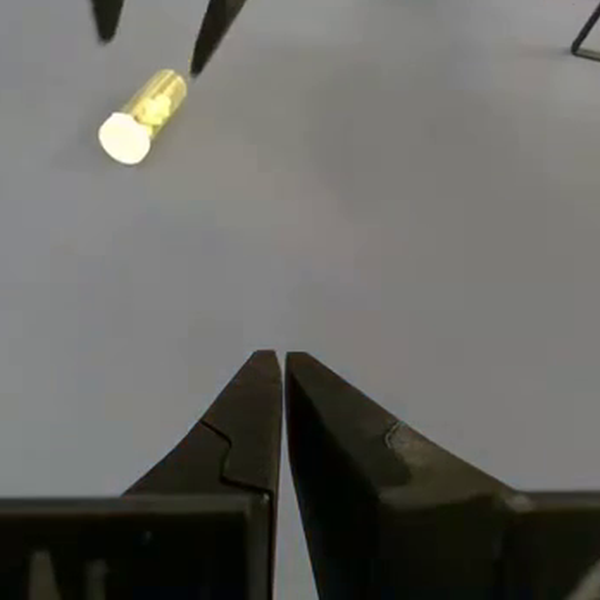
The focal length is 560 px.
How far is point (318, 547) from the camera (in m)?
0.083
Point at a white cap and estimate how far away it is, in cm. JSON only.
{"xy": [123, 133], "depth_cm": 29.4}
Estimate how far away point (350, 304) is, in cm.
27.4
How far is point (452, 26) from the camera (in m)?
0.442
